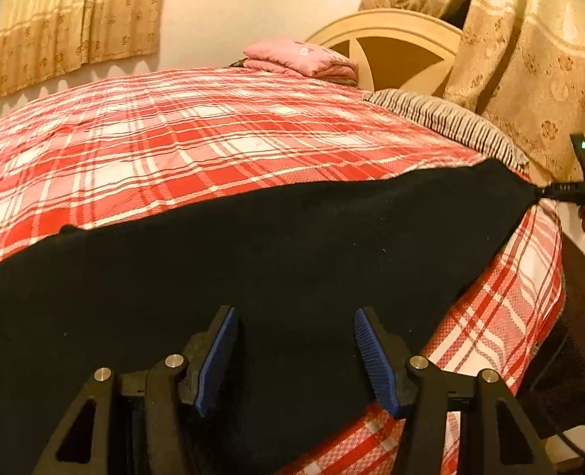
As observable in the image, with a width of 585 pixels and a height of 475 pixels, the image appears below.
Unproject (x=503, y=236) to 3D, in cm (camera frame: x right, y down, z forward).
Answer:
(22.2, -0.3, 20.6)

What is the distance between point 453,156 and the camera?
407 mm

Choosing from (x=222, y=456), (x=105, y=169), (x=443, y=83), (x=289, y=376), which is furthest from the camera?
(x=443, y=83)

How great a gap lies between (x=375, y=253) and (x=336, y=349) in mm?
74

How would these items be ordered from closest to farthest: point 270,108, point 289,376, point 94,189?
point 289,376 < point 94,189 < point 270,108

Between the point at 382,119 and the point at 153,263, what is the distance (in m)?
0.675

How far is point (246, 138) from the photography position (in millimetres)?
313

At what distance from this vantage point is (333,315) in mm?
128

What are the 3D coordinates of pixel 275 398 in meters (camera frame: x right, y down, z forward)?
(-0.007, 0.069, 0.095)

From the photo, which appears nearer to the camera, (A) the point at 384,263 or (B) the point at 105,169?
(A) the point at 384,263

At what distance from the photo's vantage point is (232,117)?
0.377 metres

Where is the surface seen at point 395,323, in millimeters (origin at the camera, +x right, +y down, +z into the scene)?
(58, 48, 131)

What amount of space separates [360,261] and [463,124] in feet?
2.605

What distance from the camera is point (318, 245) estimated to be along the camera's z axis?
0.160 m

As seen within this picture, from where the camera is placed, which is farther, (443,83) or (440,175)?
(443,83)

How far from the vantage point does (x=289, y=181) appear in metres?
0.234

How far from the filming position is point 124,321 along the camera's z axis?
10.3cm

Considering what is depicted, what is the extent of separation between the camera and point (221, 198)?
175mm

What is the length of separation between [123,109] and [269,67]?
0.996 meters

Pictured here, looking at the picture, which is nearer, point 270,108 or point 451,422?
point 451,422

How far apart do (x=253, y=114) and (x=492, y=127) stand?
30.36 inches

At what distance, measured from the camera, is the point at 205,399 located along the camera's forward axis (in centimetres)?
6.1

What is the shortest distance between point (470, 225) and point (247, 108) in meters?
0.411
